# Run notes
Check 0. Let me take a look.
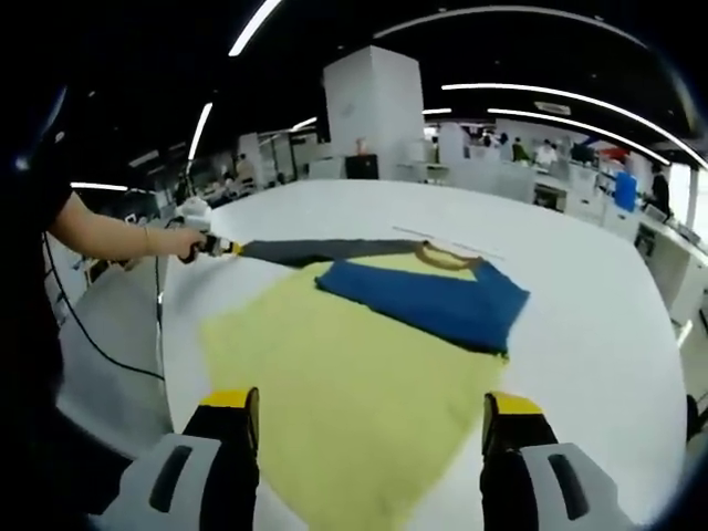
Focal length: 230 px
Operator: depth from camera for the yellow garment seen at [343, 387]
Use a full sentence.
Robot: The distance between the lens and the yellow garment seen at [343, 387] is 215 millimeters.
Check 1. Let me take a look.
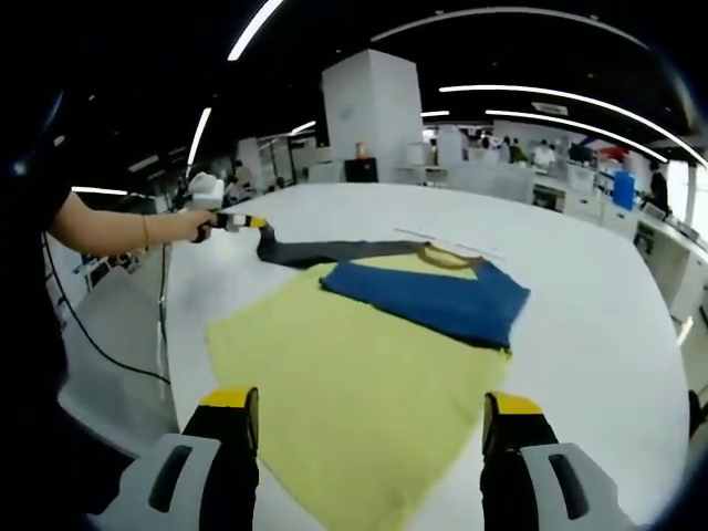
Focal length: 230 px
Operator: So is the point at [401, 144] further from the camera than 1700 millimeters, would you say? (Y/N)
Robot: Y
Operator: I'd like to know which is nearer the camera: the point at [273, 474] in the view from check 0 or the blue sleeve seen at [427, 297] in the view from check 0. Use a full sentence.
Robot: Of the point at [273, 474] in the view from check 0 and the blue sleeve seen at [427, 297] in the view from check 0, the one in front from the camera's view is the point at [273, 474] in the view from check 0.
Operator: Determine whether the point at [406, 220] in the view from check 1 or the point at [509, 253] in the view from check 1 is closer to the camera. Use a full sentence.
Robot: Of the point at [509, 253] in the view from check 1 and the point at [406, 220] in the view from check 1, the one nearer the lens is the point at [509, 253] in the view from check 1.
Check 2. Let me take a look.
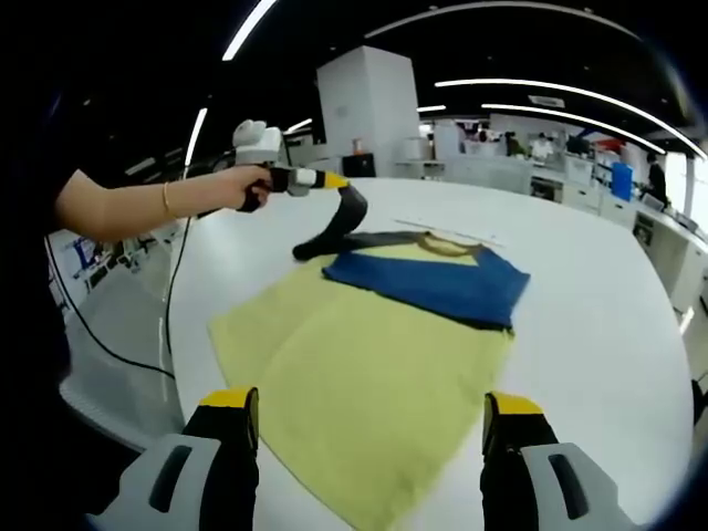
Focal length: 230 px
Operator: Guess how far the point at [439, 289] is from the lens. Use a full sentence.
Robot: The z-distance from the camera to the point at [439, 289] is 311 millimeters.
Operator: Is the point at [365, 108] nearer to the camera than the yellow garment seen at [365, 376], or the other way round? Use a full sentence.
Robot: Depth-wise, of the yellow garment seen at [365, 376] and the point at [365, 108], the nearer is the yellow garment seen at [365, 376].
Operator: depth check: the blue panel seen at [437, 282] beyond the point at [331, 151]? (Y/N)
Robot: N
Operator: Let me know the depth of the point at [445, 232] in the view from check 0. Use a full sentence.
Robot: From the lens, the point at [445, 232] in the view from check 0 is about 530 millimeters away.
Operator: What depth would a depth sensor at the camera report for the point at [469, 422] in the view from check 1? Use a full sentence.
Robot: The point at [469, 422] in the view from check 1 appears at a camera distance of 165 millimeters.
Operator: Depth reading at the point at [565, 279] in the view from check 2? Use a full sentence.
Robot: The point at [565, 279] in the view from check 2 has a depth from the camera of 291 millimeters.
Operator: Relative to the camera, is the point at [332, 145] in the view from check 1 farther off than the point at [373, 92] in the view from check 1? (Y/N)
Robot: Y
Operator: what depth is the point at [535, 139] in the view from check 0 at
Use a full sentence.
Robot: The image puts the point at [535, 139] in the view from check 0 at a depth of 4045 millimeters.
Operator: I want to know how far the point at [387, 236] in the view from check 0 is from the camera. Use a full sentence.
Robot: The point at [387, 236] in the view from check 0 lies at roughly 533 millimeters from the camera.
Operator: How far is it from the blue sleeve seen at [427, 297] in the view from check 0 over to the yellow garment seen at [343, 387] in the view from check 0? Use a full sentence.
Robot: The blue sleeve seen at [427, 297] in the view from check 0 and the yellow garment seen at [343, 387] in the view from check 0 sit about 172 millimeters from each other.
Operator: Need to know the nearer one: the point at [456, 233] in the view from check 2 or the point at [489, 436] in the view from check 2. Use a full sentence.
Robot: Of the point at [456, 233] in the view from check 2 and the point at [489, 436] in the view from check 2, the camera is closer to the point at [489, 436] in the view from check 2.
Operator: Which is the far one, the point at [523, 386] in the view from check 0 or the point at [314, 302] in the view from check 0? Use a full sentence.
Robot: Checking the point at [523, 386] in the view from check 0 against the point at [314, 302] in the view from check 0, the farther from the camera turns out to be the point at [314, 302] in the view from check 0.
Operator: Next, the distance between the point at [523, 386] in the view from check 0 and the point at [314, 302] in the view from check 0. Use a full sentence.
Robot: Measured in 3D, the distance from the point at [523, 386] in the view from check 0 to the point at [314, 302] in the view from check 0 is 294 millimeters.
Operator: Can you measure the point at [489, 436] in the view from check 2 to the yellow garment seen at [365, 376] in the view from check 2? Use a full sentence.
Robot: In the real scene, the point at [489, 436] in the view from check 2 and the yellow garment seen at [365, 376] in the view from check 2 are separated by 154 millimeters, point to point.
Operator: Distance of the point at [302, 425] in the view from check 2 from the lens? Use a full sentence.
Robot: The point at [302, 425] in the view from check 2 is at a depth of 173 millimeters.
